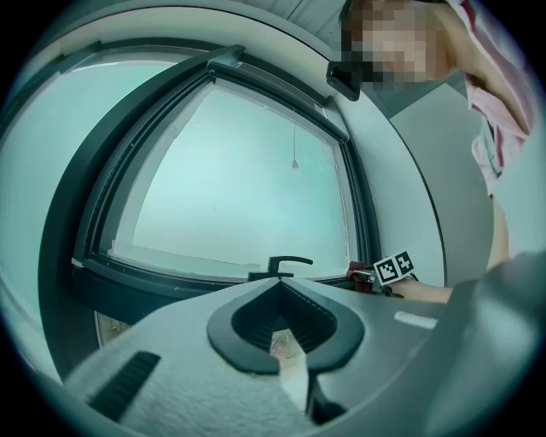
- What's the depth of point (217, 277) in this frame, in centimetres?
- 25.5 cm
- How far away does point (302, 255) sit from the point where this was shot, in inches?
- 15.5 in
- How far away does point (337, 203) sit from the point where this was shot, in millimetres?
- 569 mm
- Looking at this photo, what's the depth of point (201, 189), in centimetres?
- 29.9 cm
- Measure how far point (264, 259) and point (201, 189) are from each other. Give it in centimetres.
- 24.6 cm
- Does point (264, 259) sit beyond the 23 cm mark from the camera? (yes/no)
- yes
